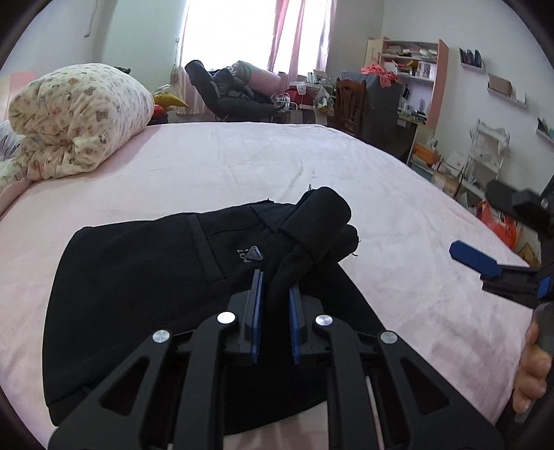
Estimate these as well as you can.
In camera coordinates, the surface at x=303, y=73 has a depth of 81.6 inches.
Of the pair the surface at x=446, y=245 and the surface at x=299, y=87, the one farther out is the surface at x=299, y=87.
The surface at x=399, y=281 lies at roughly 10.0 inches from the camera.
